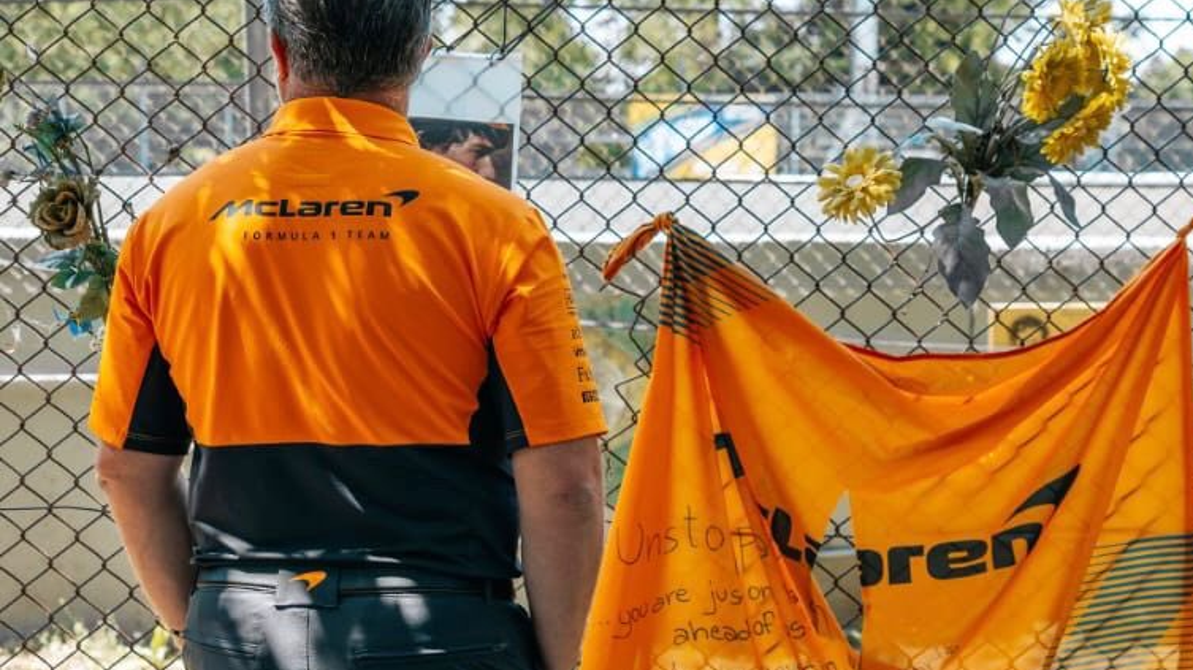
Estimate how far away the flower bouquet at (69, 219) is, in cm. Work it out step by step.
Opposite edges: (34, 107), (96, 331)
True size: about 37.3 cm
Apparent size = sqrt((96 - 34)^2 + (331 - 107)^2) = 232 px
Focal length: about 1610 px
Distance = focal length * true size / apparent size = 1610 * 37.3 / 232 = 258.8 cm
